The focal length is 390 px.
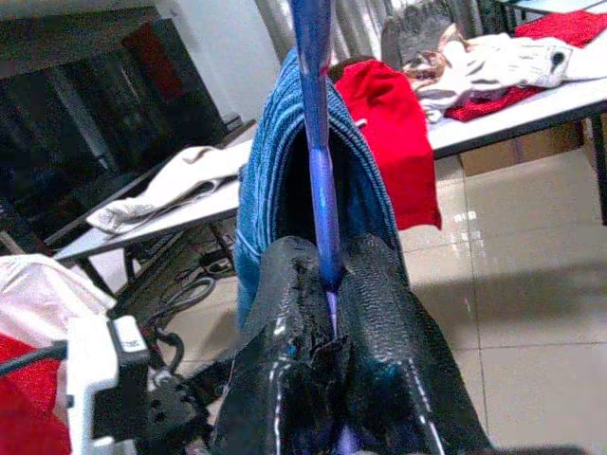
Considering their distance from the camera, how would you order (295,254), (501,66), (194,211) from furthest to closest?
(194,211) → (501,66) → (295,254)

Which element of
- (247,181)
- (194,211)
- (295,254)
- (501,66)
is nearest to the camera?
(295,254)

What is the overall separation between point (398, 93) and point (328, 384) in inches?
29.11

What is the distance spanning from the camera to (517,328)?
3.489 feet

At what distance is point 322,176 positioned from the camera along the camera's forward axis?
0.268 ft

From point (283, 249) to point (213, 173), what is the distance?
0.98 metres

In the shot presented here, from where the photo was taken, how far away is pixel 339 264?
77 millimetres

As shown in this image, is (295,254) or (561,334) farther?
(561,334)

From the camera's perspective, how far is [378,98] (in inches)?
29.90

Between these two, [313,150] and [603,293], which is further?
[603,293]

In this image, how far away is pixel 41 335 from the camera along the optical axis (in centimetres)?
99.5

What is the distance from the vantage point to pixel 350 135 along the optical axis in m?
0.12

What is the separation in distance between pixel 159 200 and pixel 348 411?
1.03 m

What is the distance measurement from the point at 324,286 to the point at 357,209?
2.28 inches

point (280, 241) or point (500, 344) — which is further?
point (500, 344)

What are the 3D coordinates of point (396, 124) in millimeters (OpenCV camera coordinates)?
(171, -184, 707)

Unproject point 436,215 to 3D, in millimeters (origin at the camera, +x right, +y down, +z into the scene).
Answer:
(227, -14, 657)

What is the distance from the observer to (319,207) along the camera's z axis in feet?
0.27

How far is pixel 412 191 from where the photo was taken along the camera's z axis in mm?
641

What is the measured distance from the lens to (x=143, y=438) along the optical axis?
0.722 ft

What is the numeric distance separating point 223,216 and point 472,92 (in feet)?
1.80

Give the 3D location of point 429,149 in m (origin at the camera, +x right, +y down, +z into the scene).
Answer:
(0.203, -0.121, 0.621)

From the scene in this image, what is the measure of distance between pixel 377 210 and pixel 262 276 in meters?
0.06
